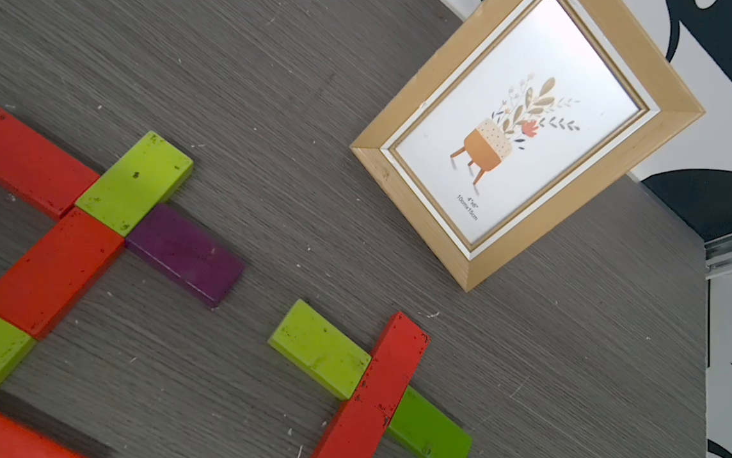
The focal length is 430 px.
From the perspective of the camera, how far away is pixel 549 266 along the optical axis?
1.305ft

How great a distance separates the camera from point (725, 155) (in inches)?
18.77

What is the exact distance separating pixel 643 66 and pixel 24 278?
1.175 ft

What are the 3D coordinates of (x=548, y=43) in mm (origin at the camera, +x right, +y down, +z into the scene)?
(120, -113, 275)

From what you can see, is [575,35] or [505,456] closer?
[575,35]

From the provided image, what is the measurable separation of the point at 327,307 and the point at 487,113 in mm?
168

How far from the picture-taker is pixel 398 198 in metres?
0.333

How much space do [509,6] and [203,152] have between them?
0.219 meters

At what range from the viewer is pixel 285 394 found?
0.262 metres

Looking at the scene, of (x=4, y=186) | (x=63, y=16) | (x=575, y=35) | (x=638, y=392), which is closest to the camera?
(x=4, y=186)

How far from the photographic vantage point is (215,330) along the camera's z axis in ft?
0.855

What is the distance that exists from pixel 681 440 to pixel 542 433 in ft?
0.597

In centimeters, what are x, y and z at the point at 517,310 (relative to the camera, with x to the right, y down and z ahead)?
(13.2, 6.7, 36.1)

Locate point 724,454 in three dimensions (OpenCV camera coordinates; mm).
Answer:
(391, 229, 430)

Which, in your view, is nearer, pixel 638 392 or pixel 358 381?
pixel 358 381

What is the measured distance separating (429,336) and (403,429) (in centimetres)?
6.0

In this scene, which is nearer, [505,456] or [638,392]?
[505,456]

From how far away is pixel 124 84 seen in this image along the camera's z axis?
297mm

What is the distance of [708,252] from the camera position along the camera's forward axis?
540mm

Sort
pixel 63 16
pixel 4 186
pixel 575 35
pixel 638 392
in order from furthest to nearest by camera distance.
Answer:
pixel 638 392, pixel 63 16, pixel 575 35, pixel 4 186

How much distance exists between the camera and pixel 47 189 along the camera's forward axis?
0.243 metres

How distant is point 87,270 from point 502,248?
0.845ft

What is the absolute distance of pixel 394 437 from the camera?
27.2cm
